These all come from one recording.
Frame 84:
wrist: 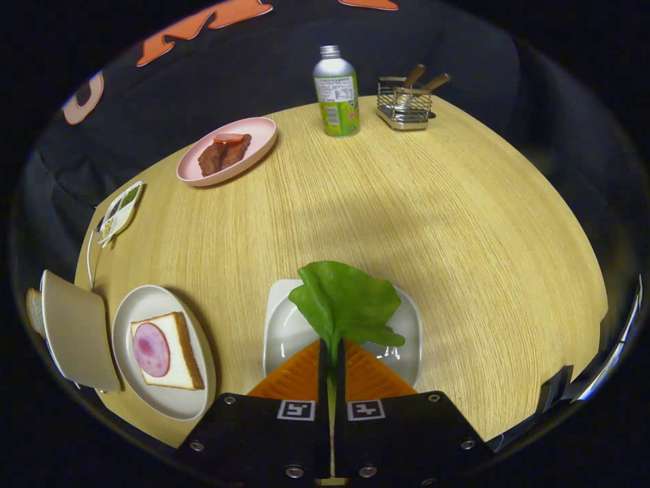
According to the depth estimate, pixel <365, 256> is 21.4 centimeters from the camera.
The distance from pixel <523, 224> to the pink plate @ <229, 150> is 46.5 centimeters.
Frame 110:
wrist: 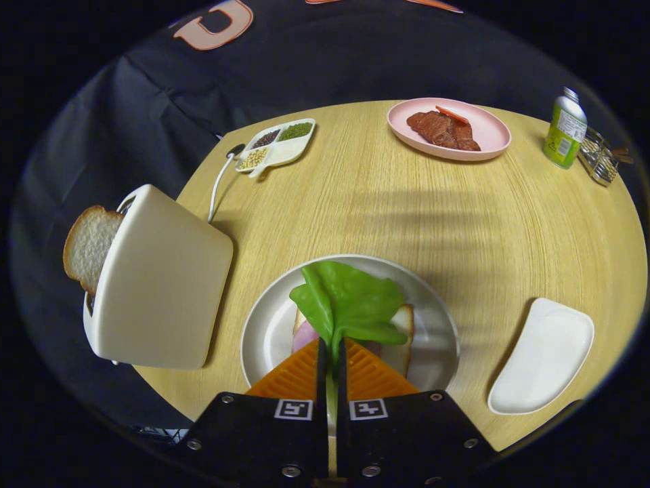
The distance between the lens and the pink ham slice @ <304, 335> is 18.2 centimeters.
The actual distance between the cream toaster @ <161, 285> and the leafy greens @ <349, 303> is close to 18.3 centimeters.
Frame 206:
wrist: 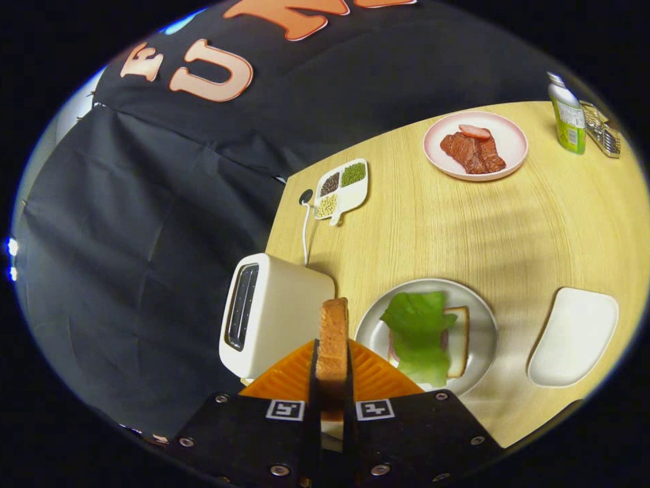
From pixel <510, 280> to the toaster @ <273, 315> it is 32.0 centimeters.
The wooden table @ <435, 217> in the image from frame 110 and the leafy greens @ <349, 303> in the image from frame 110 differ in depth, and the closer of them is the leafy greens.
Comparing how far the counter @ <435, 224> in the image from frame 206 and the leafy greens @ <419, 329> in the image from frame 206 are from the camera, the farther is the counter.
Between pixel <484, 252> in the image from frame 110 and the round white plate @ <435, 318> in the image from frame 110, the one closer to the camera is the round white plate @ <435, 318> in the image from frame 110.
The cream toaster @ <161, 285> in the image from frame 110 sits 17.5 centimeters from the camera.
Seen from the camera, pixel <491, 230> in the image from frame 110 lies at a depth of 19.4 centimeters.
